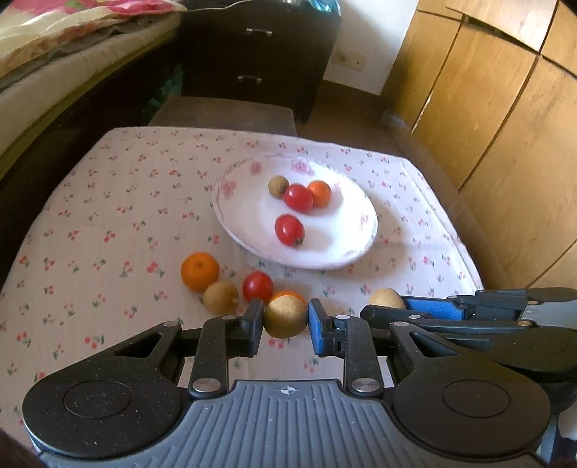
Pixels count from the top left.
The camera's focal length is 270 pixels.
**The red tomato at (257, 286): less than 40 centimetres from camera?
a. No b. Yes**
b. Yes

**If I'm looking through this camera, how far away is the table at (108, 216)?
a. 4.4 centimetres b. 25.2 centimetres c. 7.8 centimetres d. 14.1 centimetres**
b. 25.2 centimetres

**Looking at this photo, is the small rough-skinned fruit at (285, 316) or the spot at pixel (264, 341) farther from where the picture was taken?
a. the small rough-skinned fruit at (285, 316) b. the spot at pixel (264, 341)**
b. the spot at pixel (264, 341)

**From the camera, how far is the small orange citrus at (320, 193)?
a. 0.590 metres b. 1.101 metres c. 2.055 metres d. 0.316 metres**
d. 0.316 metres

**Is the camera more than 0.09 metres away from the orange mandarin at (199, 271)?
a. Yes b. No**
a. Yes

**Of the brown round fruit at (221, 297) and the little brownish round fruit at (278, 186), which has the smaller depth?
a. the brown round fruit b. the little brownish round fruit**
a. the brown round fruit

